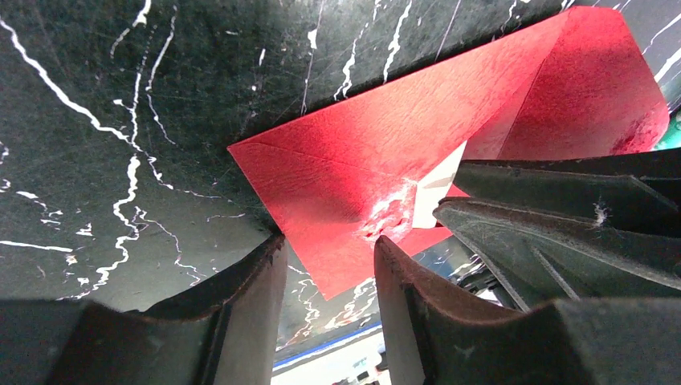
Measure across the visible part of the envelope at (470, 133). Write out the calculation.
Physical size ≈ 14.8 cm
Endpoints: (277, 223), (640, 54)
Size in the image = √((640 − 277)² + (223 − 54)²) = 400 px
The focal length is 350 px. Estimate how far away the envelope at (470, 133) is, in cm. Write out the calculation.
Distance from the camera = focal length × physical size / size in the image = 350 × 14.8 / 400 = 12.9 cm
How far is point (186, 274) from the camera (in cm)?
14.2
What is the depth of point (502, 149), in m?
0.161
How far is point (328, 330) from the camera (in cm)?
33.4
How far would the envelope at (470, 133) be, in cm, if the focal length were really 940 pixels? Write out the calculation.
Distance from the camera = focal length × physical size / size in the image = 940 × 14.8 / 400 = 34.8 cm
